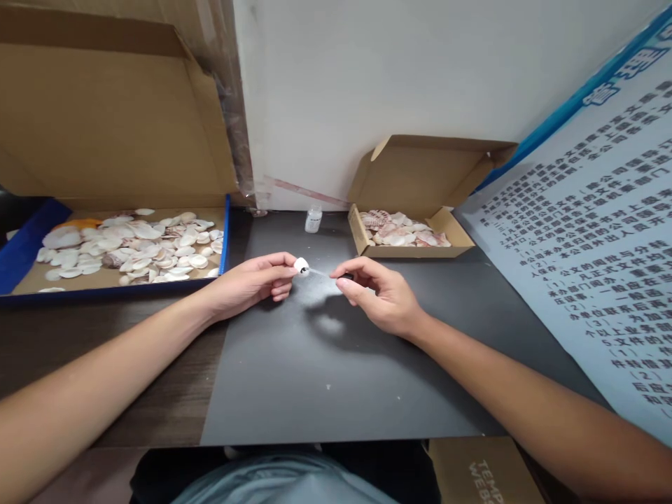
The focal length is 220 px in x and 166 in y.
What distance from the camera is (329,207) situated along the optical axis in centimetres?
40.5

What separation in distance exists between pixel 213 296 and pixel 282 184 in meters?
0.243

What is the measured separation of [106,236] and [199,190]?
0.157 metres

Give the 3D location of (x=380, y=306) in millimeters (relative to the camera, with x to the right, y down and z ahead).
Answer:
(41, 67, 214)

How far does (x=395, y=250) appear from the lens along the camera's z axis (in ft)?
1.219

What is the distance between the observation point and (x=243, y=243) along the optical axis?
341mm

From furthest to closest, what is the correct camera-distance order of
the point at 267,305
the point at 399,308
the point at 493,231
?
1. the point at 493,231
2. the point at 267,305
3. the point at 399,308

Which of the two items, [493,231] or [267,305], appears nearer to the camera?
[267,305]

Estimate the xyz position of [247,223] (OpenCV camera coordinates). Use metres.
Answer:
(-0.157, -0.068, 0.372)

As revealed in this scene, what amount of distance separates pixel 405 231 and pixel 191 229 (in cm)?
35.2

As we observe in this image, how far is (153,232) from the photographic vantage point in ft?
0.962

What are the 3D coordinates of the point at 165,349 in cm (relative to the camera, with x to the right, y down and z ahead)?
(-16.0, 12.1, 18.9)

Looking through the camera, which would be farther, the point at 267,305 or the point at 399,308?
the point at 267,305

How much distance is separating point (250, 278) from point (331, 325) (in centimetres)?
13.0

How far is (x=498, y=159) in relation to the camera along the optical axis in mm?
330

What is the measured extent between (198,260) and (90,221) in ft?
0.667

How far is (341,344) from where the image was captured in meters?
0.262

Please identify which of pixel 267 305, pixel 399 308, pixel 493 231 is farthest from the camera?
pixel 493 231

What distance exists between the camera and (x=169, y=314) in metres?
0.194

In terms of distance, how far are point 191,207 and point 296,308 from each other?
0.949ft

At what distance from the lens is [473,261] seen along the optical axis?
0.413 meters

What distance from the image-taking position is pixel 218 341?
23.8 cm
